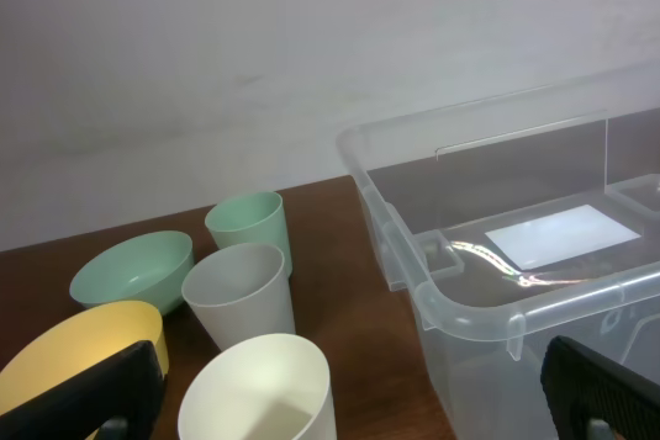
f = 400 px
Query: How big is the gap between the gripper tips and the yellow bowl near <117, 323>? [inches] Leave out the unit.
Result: 12.8
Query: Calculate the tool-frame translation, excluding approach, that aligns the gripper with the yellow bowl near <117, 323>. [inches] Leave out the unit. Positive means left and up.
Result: (+8.1, -6.2)
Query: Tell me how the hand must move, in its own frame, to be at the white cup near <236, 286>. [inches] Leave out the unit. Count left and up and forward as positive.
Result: (+3.9, -4.9, +8.0)
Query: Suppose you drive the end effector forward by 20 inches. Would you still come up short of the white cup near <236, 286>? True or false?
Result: false
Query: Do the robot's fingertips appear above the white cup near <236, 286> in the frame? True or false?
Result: false
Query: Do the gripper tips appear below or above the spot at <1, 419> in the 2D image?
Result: above
